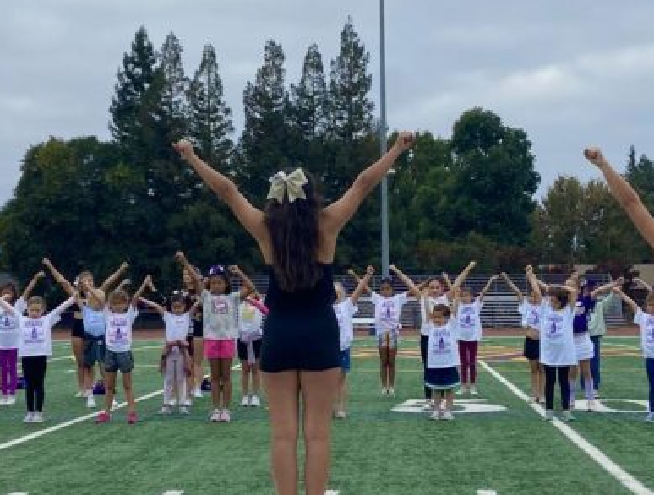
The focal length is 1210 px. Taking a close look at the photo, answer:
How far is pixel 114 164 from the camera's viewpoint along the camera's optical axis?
69.0 metres

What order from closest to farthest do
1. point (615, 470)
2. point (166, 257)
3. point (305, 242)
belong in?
point (305, 242) → point (615, 470) → point (166, 257)

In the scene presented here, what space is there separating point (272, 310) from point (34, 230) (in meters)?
63.2

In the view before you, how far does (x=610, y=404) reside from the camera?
1723 cm

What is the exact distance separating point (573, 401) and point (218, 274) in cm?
588

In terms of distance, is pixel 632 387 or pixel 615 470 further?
pixel 632 387

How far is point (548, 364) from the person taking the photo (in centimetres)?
1532

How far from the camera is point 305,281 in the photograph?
20.8 feet

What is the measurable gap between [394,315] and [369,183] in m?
12.3

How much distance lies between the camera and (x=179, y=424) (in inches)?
569

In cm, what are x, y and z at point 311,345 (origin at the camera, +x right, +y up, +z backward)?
(-8, -51, -637)

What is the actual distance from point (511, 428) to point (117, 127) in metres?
64.5

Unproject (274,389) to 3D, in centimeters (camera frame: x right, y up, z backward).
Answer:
(-28, -75, -650)

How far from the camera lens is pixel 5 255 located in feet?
232

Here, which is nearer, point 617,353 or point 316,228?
point 316,228

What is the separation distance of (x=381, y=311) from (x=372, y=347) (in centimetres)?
1759

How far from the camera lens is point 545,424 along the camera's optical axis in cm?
1431

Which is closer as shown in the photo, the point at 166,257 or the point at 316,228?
the point at 316,228

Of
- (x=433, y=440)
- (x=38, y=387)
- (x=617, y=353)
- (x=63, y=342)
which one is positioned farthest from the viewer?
(x=63, y=342)

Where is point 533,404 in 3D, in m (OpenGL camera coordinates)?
(2.80, -2.13, -16.95)

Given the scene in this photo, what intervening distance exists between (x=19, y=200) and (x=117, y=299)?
60050 mm

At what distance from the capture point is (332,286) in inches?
254

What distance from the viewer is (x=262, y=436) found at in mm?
13022
